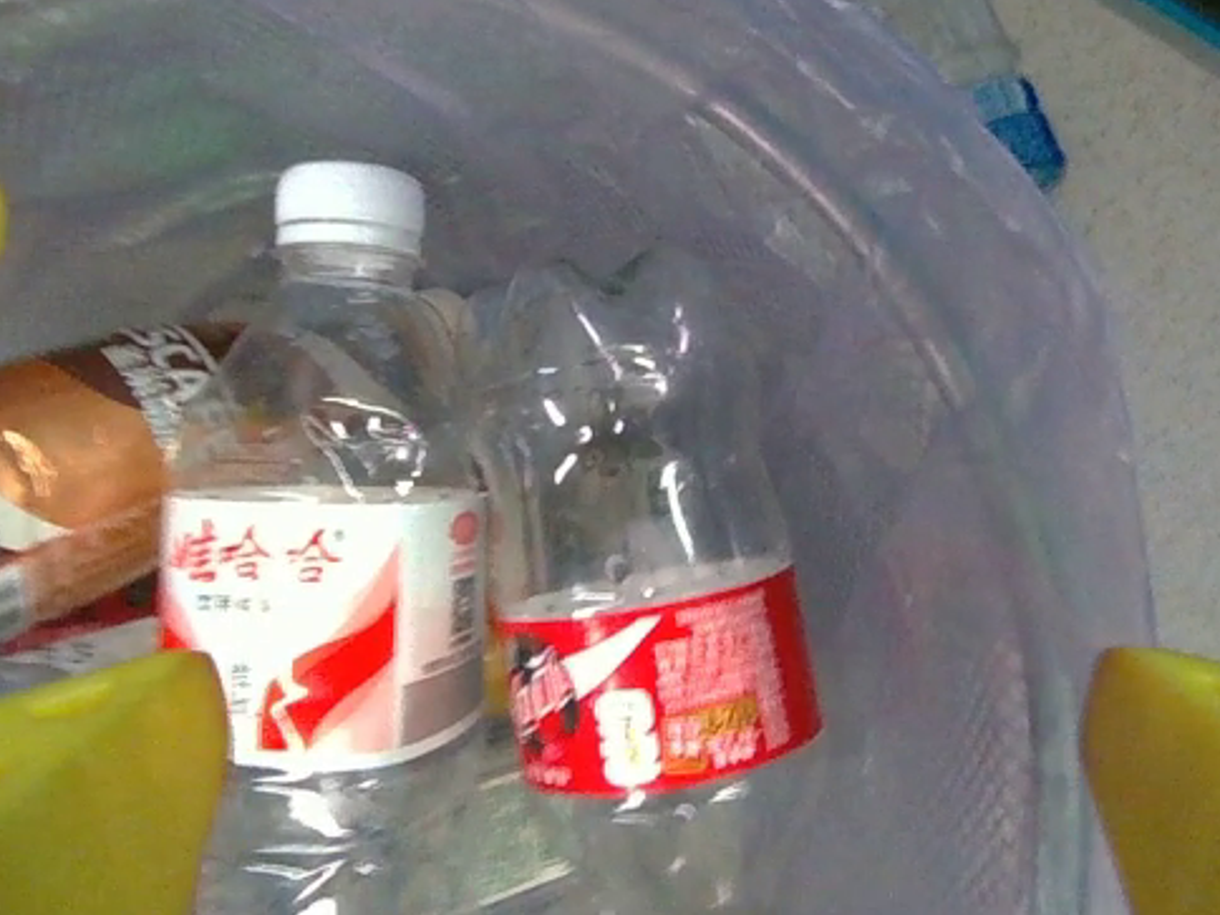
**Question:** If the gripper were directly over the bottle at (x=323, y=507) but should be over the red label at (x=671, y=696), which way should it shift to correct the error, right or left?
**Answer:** right

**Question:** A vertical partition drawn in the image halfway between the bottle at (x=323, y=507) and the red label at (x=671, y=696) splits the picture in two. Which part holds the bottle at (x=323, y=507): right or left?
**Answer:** left

